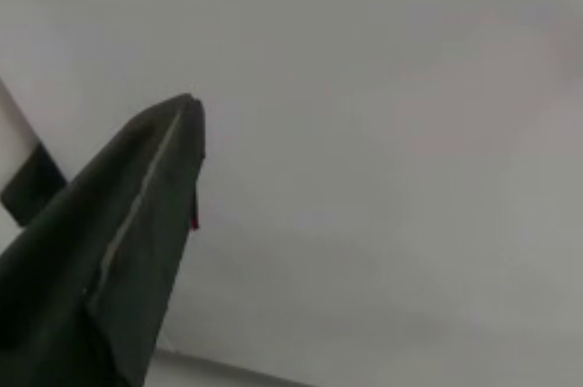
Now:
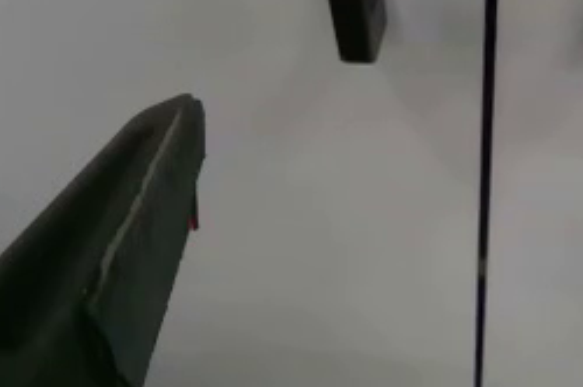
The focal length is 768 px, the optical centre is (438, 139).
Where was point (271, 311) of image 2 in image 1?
[483, 254]
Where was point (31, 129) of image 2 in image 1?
[330, 45]
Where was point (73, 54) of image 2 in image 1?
out of view
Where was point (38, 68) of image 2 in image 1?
out of view
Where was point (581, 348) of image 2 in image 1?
out of view
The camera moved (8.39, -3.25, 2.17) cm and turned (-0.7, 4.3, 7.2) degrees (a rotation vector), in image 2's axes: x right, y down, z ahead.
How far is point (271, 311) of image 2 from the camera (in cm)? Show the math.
Same point in image 1: (483, 254)
Lens distortion: small
With the camera's turn undone = (483, 254) rotated by (0.7, -4.3, -7.2) degrees = (439, 241)
Disparity in x = 439 − 271 = 168 px
Pixels from centre = 439 − 438 = 1 px
Depth = (focal length × move right − pixels from centre × move ahead) / disparity = (768 × 8.39 − 1 × 2.17) / 168 = (6443.52 − 2.17) / 168 = 6441.35 / 168 = 38.3 cm
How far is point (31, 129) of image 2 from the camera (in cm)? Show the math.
Same point in image 1: (330, 45)
Lens distortion: small
With the camera's turn undone = (330, 45) rotated by (0.7, -4.3, -7.2) degrees = (259, 52)
Disparity in x = 259 − 31 = 228 px
Pixels from centre = 259 − 438 = -179 px
Depth = (focal length × move right − pixels from centre × move ahead) / disparity = (768 × 8.39 − (-179) × 2.17) / 228 = (6443.52 − (-388.43)) / 228 = 6831.95 / 228 = 30.0 cm
